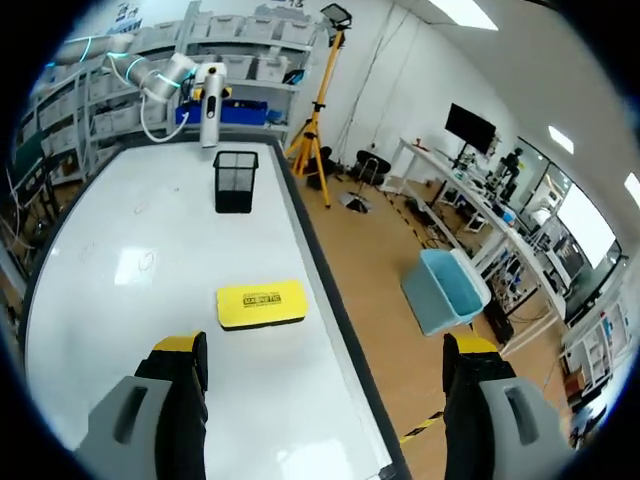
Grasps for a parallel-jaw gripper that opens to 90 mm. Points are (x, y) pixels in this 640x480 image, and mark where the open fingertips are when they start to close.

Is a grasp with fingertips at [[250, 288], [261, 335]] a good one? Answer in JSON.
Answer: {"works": true}

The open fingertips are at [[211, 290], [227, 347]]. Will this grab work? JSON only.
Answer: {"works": false, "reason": "slips"}

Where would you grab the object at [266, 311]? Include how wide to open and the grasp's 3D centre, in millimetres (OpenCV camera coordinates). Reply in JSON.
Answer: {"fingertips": [[256, 282], [277, 341]], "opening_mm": 88, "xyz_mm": [-75, 82, 250]}

